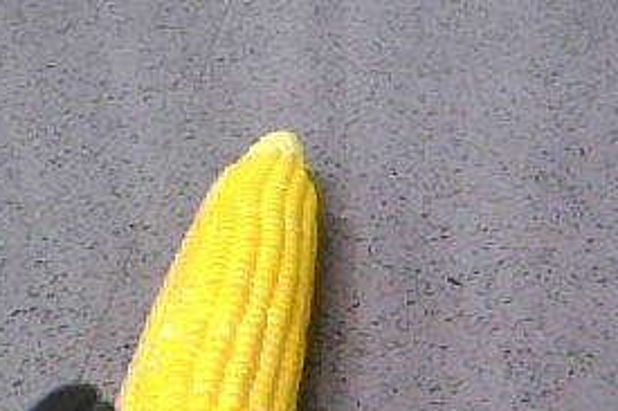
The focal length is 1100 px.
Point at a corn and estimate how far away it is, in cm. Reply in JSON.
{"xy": [212, 380], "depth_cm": 30.7}
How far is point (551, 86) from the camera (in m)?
0.516
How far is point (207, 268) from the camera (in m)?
0.346
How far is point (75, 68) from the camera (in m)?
0.528
